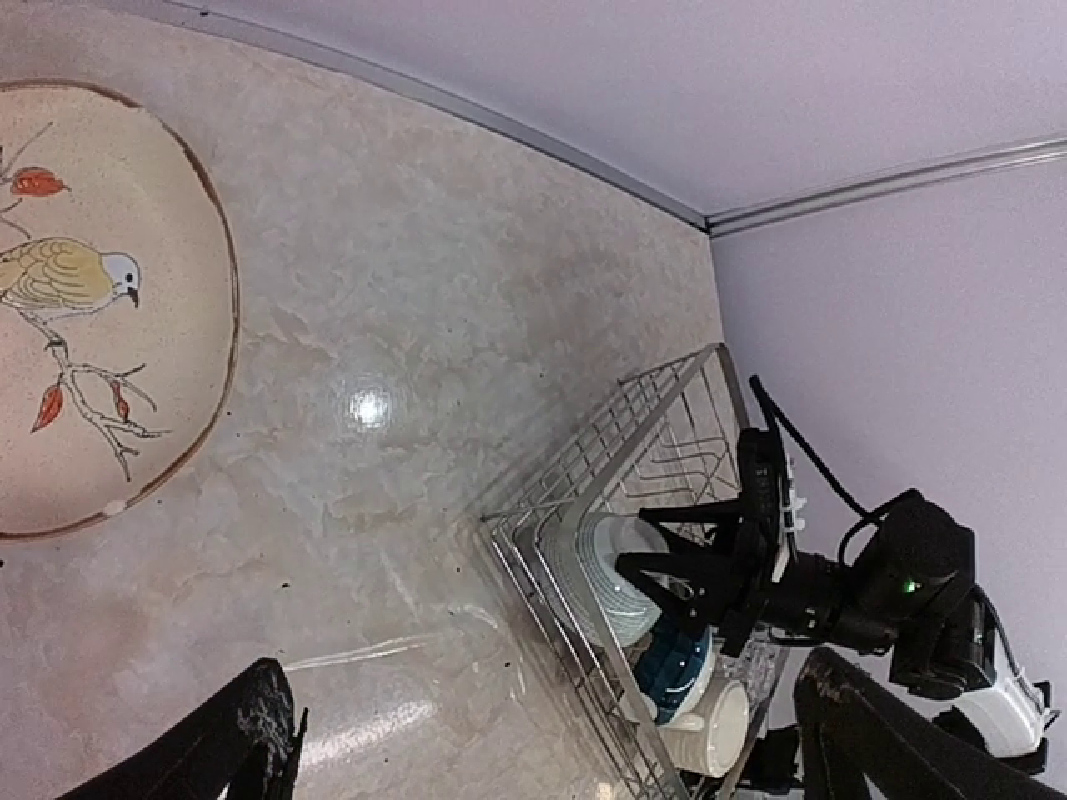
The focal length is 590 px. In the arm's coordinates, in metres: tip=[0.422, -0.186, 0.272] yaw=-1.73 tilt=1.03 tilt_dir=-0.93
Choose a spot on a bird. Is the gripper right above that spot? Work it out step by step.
Bird: at (54, 279)
Spot straight below the gripper: (168, 570)
Gap right in the picture ~ -0.081 m
Gap up in the picture ~ 0.125 m
Picture right, in the arm's axes = (cos(yaw), sin(yaw)) = (cos(-1.73), sin(-1.73)) = (-0.159, -0.987)
Picture up, in the arm's axes = (-sin(yaw), cos(yaw)) = (0.987, -0.159)
Move = gap right * picture right + gap up * picture up = -0.081 * (-0.159, -0.987) + 0.125 * (0.987, -0.159) = (0.136, 0.060) m
Target = tip + move = (0.422, -0.186) + (0.136, 0.060) = (0.558, -0.126) m
Length of the move = sqrt(0.136**2 + 0.060**2) = 0.149 m
Lined up (within 0.02 m)? 0.149 >= 0.02, so no
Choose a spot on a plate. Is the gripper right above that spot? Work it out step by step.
Plate: at (117, 242)
Spot straight below the gripper: (168, 570)
Gap right in the picture ~ -0.055 m
Gap up in the picture ~ 0.150 m
Picture right, in the arm's axes = (cos(yaw), sin(yaw)) = (cos(-1.73), sin(-1.73)) = (-0.159, -0.987)
Picture up, in the arm's axes = (-sin(yaw), cos(yaw)) = (0.987, -0.159)
Move = gap right * picture right + gap up * picture up = -0.055 * (-0.159, -0.987) + 0.150 * (0.987, -0.159) = (0.157, 0.030) m
Target = tip + move = (0.422, -0.186) + (0.157, 0.030) = (0.579, -0.156) m
Length of the move = sqrt(0.157**2 + 0.030**2) = 0.160 m
Lined up (within 0.02 m)? 0.160 >= 0.02, so no
